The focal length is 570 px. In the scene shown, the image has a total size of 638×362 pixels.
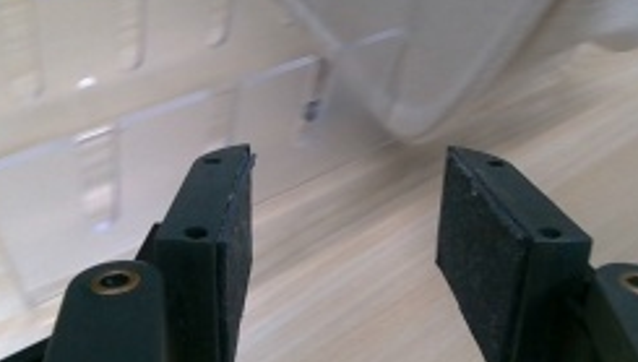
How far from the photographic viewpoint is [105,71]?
21.2cm

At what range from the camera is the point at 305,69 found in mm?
178

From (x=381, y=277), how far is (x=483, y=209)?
0.403 feet

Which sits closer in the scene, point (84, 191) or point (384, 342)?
point (84, 191)

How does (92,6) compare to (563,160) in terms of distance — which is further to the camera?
(563,160)

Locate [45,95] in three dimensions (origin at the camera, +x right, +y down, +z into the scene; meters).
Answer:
(-0.099, -0.031, 0.203)

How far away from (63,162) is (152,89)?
95mm

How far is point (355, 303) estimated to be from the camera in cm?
20.2

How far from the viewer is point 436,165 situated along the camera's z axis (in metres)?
0.255

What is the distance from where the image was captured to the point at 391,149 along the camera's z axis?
25.6cm

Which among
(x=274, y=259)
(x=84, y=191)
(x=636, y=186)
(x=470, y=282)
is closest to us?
(x=470, y=282)

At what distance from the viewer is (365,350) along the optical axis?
0.192 meters

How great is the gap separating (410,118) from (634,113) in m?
0.162

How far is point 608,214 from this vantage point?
25.4cm

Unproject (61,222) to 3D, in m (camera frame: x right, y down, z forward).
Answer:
(-0.073, 0.012, 0.158)

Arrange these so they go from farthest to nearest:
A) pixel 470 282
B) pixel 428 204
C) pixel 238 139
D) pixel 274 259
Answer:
pixel 428 204, pixel 274 259, pixel 238 139, pixel 470 282

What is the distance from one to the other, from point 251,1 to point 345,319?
0.134m

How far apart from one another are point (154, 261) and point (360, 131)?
0.158 metres

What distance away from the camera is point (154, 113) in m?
0.151

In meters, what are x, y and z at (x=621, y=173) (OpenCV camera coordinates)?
(0.145, -0.004, 0.274)

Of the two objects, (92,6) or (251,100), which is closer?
(251,100)

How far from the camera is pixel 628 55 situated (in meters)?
0.345

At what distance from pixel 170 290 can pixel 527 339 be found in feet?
0.173
